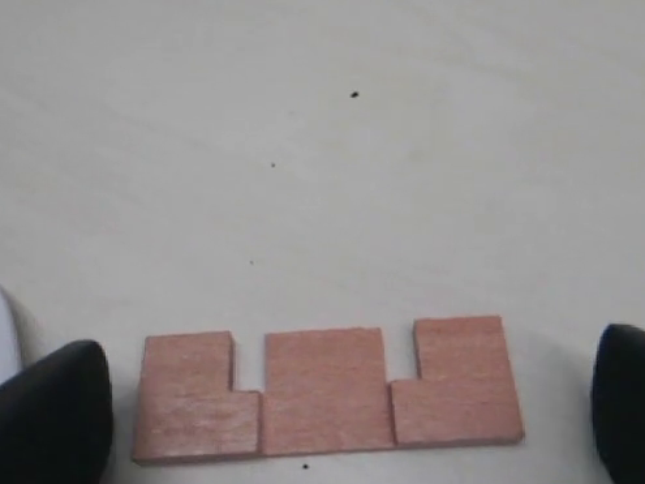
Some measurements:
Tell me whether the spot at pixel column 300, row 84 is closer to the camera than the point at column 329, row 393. No
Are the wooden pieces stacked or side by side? The wooden pieces are lying flat side by side in a row.
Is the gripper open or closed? It is open.
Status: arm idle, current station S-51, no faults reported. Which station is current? Station S-51.
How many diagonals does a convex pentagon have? A convex pentagon has five diagonals.
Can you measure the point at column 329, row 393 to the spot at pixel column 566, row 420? Approx. 4.8cm
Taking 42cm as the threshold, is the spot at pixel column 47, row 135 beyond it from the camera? No
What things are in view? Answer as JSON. ["reddish-brown wooden pieces", "pale surface", "small dark specks", "black gripper fingertips", "white rounded edge at left"]
